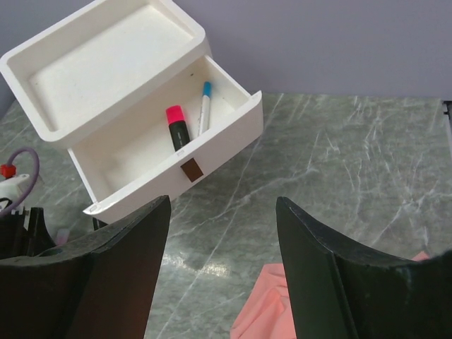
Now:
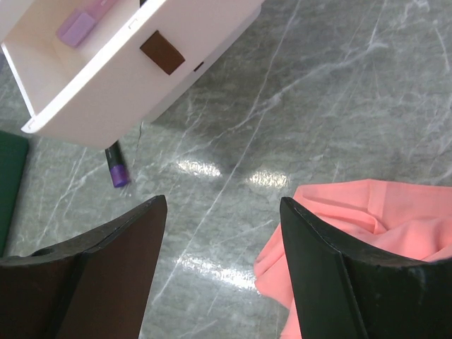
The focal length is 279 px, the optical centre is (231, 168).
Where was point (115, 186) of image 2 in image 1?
hidden
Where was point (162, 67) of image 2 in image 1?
[189, 178]
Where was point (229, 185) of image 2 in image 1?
[208, 264]
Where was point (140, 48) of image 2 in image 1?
[181, 167]
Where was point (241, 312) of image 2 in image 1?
out of view
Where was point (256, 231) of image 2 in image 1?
[231, 302]
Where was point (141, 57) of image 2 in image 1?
[179, 172]
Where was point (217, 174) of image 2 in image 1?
[199, 254]
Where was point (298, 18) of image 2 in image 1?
[261, 145]
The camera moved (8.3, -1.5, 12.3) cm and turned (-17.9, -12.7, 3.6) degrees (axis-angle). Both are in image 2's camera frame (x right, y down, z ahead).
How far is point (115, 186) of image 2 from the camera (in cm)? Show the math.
Match in image 1: hidden, so can't triangulate
Estimated depth: about 46.2 cm
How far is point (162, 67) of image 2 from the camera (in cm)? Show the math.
Match in image 1: (189, 178)
Lens distortion: small
Without the rotation = (189, 178) rotated by (17.9, 12.7, -3.6) degrees = (249, 90)
Shift in x = 249 - 162 = 87 px
Pixels from centre = 249 - 231 = 18 px
Depth = (focal length * move right - pixels from centre * move ahead) / shift = (279 * 8.3 - 18 * 12.3) / 87 = (2315.7 - 221.4) / 87 = 2094.3 / 87 = 24.1 cm
